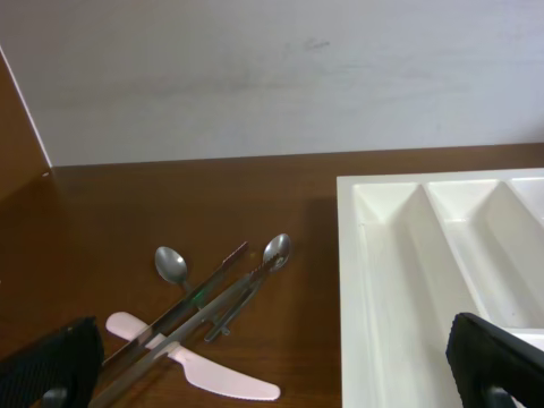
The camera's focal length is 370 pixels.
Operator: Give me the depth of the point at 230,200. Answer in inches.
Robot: 19.9 inches.
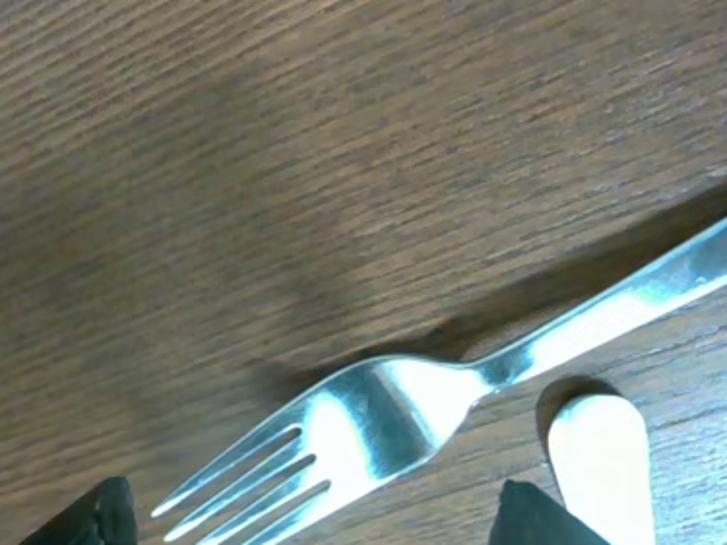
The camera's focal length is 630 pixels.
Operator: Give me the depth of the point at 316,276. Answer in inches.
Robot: 5.3 inches.
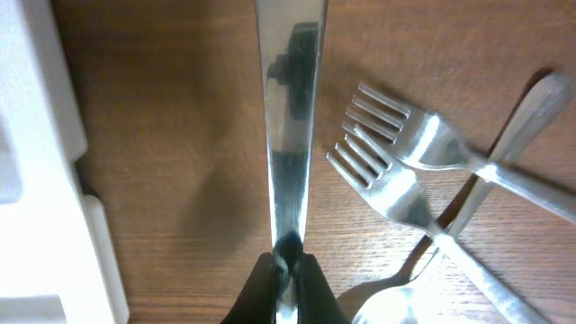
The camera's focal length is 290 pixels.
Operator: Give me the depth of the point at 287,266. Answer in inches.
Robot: 3.7 inches.
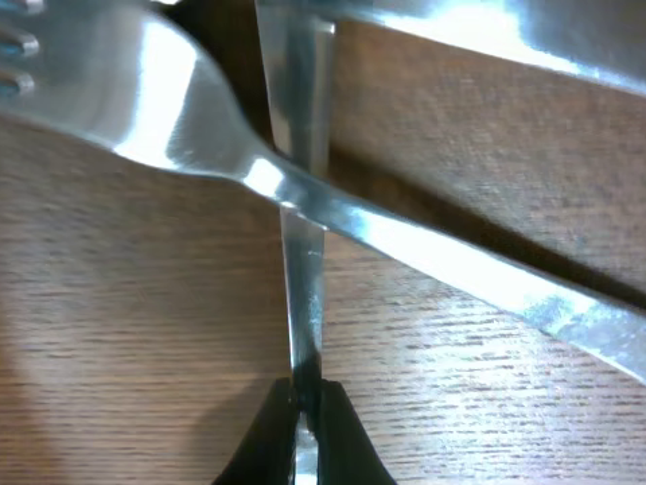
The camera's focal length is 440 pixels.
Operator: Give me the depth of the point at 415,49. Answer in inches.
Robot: 2.9 inches.
